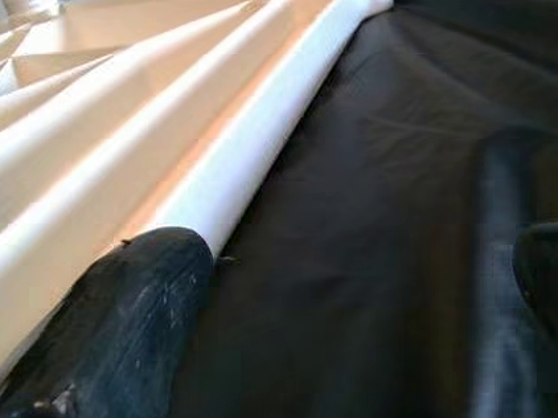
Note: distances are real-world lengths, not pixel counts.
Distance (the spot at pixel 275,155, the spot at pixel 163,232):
11.8 centimetres
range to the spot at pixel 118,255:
8.4 centimetres
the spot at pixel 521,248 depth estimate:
9.5 centimetres
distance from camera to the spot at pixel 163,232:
9.8 centimetres
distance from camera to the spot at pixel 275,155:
21.1 centimetres
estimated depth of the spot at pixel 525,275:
9.4 centimetres
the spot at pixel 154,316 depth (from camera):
7.6 centimetres
